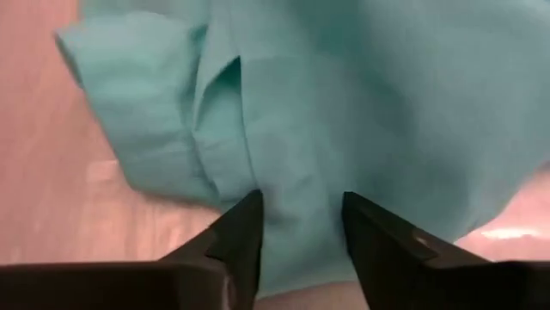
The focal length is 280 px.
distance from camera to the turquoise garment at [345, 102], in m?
0.123 m
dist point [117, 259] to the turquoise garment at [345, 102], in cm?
11.2 cm
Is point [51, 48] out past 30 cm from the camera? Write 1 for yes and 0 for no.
0
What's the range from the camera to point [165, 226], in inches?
4.5 in
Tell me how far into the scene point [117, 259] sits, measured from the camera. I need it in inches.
4.2 in
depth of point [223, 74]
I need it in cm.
12.7 cm
